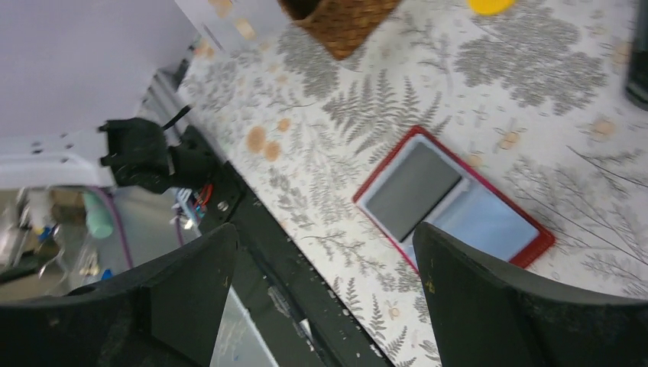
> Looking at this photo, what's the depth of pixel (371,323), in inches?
13.3 inches
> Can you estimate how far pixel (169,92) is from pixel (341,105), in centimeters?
42.0 centimeters
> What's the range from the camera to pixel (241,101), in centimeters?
50.7 centimeters
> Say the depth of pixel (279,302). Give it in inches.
16.1 inches
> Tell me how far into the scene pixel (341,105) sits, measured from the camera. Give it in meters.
0.393 meters
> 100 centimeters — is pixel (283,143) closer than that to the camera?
yes
